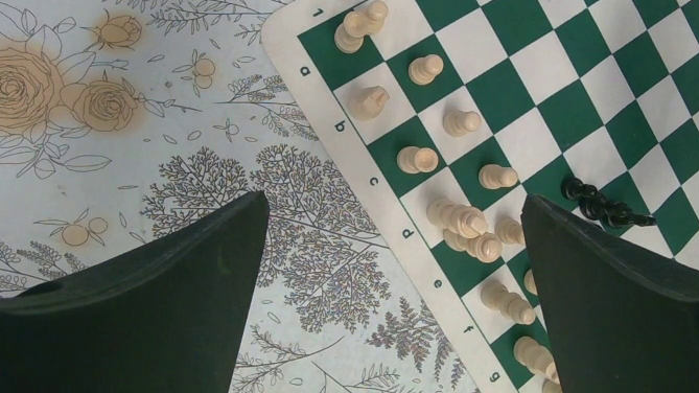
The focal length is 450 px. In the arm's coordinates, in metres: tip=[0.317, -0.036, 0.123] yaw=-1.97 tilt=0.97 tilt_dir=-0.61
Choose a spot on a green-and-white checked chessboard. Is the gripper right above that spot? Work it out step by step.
Green-and-white checked chessboard: at (584, 24)
Going straight down, the gripper lands at: (342, 192)
Error right in the picture ≈ 0.166 m
Error up in the picture ≈ 0.114 m
Picture right, in the arm's axes = (cos(yaw), sin(yaw)) = (cos(-1.97), sin(-1.97)) = (-0.389, -0.921)
Picture up, in the arm's axes = (-sin(yaw), cos(yaw)) = (0.921, -0.389)
Move = error right * picture right + error up * picture up = 0.166 * (-0.389, -0.921) + 0.114 * (0.921, -0.389) = (0.040, -0.197) m
Goal = tip + move = (0.317, -0.036) + (0.040, -0.197) = (0.357, -0.233) m
Length of the move = sqrt(0.040^2 + (-0.197)^2) = 0.201 m
Lined up (within 0.02 m)? 0.201 >= 0.02, so no
